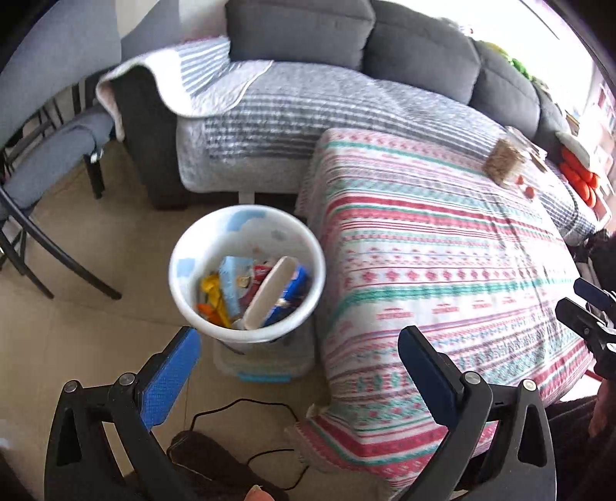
Is the point at (x=427, y=88) or the point at (x=150, y=180) the nearer one? point at (x=150, y=180)
Is the point at (x=325, y=64) or the point at (x=334, y=269) the nearer one? point at (x=334, y=269)
Is the point at (x=468, y=213) or the point at (x=479, y=311) the nearer one? point at (x=479, y=311)
